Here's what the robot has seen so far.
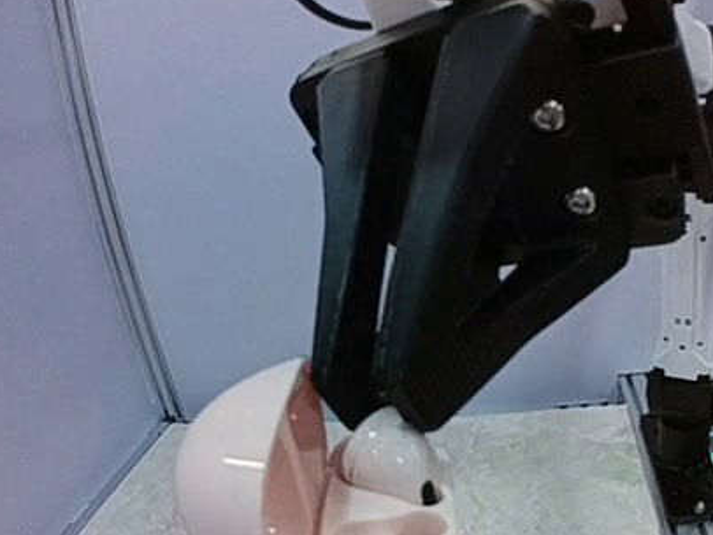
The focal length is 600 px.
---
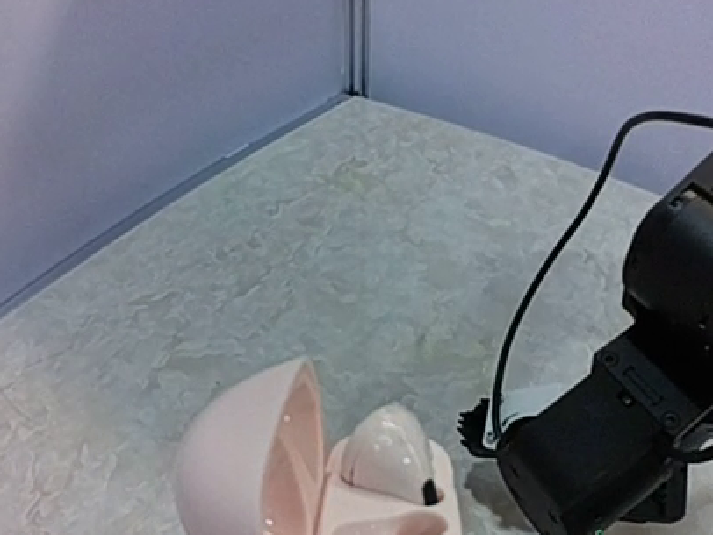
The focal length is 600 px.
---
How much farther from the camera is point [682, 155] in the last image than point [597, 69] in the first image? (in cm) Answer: 60.9 cm
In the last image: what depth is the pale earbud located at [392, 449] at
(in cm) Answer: ~8.6 cm
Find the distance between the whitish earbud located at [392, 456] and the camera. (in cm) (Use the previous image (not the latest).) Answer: ~8.4 cm
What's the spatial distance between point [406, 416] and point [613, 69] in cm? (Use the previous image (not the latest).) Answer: ~8.8 cm
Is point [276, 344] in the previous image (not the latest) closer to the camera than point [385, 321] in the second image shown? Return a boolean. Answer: false
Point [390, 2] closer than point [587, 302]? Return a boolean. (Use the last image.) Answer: false
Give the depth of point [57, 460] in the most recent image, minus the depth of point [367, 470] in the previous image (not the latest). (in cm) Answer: 33.5 cm
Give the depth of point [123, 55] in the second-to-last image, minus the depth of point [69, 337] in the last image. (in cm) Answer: 29.1 cm
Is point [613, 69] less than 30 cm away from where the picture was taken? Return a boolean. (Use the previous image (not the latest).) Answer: true
